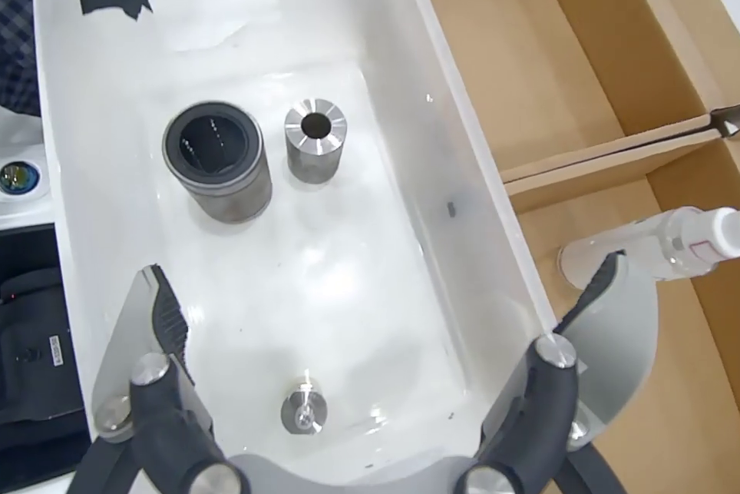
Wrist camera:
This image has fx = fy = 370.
Does the metal stud measure wider than 6 cm across?
=> No
